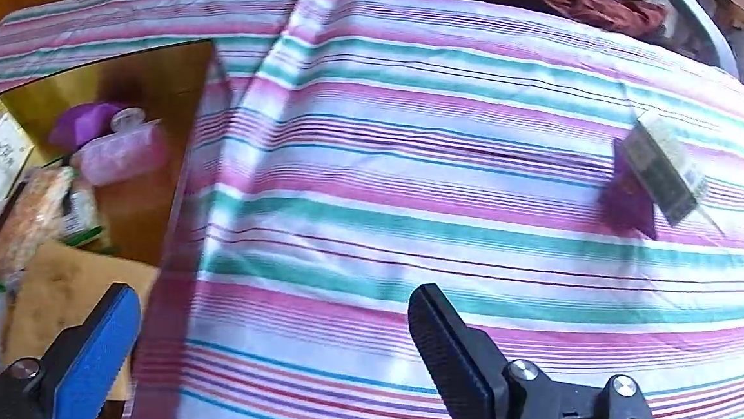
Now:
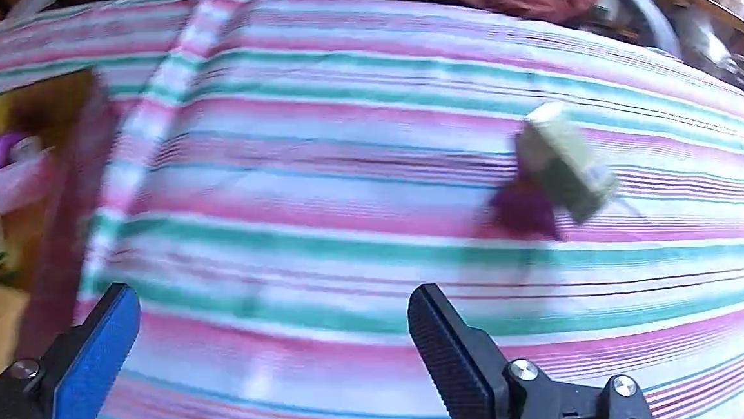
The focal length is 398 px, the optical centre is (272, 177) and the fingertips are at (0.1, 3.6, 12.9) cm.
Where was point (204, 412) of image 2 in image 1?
[344, 397]
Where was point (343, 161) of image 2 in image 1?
[464, 152]
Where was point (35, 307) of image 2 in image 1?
[162, 283]
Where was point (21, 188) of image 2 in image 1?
[130, 159]
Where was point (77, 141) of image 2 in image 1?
[193, 113]
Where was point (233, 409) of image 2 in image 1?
[375, 393]
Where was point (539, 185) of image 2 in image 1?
[641, 186]
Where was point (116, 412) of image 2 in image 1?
[243, 399]
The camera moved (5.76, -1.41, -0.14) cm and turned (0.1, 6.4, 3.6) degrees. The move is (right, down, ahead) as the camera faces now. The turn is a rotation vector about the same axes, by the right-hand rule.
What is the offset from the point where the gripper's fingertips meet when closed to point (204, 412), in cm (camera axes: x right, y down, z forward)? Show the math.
In image 1: (344, 397)
Lens distortion: too large to triangulate
Depth by eye ≈ 18.0 cm
Right of the camera ≈ -3.6 cm
Down from the camera ≈ 12.3 cm
From the fingertips = (right, down, depth) − fingertips = (-3.6, 12.3, 18.0) − (0.1, 3.6, 12.9) = (-3.7, 8.7, 5.1) cm
Is that point where the fingertips would close? no
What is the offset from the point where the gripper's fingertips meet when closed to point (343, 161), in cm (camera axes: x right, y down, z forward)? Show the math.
In image 1: (464, 152)
Lens distortion: too large to triangulate
Depth by eye ≈ 27.2 cm
Right of the camera = (x − centre x) × depth ÷ focal length = (343 − 272) × 27.2 ÷ 398 = 4.9 cm
Down from the camera = (y − centre y) × depth ÷ focal length = (161 − 177) × 27.2 ÷ 398 = -1.1 cm
From the fingertips = (right, down, depth) − fingertips = (4.9, -1.1, 27.2) − (0.1, 3.6, 12.9) = (4.8, -4.7, 14.3) cm
Is that point where the fingertips would close? no
